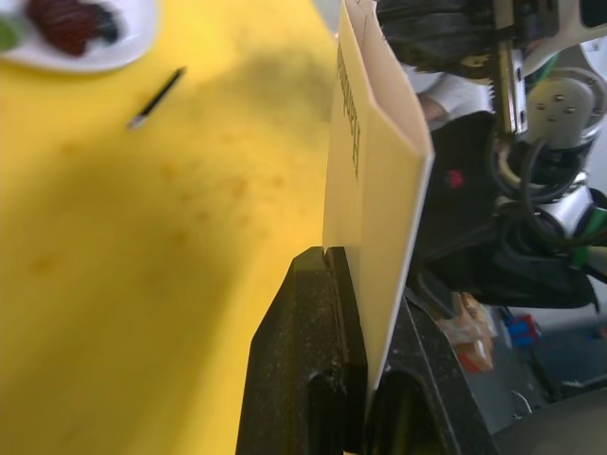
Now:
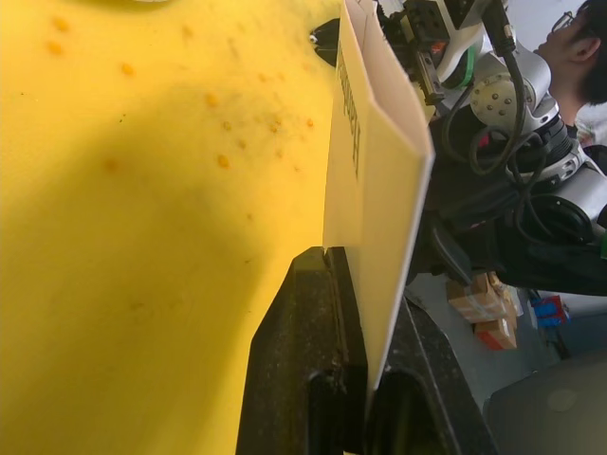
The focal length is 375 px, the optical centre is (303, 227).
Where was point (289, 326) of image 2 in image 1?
on the gripper
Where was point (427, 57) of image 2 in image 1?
hidden
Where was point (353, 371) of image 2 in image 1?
on the gripper
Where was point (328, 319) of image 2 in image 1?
on the gripper
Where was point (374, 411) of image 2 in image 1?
on the gripper
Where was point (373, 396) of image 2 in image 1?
on the gripper
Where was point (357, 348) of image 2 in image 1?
on the gripper
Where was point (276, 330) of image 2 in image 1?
on the gripper
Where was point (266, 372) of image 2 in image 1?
on the gripper
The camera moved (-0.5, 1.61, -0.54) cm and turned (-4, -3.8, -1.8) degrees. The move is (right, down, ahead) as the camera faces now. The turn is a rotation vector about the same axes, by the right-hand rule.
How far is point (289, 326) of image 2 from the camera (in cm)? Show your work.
Match in image 1: it moves with the camera, so can't triangulate
Depth: about 6.3 cm
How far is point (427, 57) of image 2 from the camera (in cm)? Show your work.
Match in image 1: hidden, so can't triangulate
Depth: about 28.1 cm
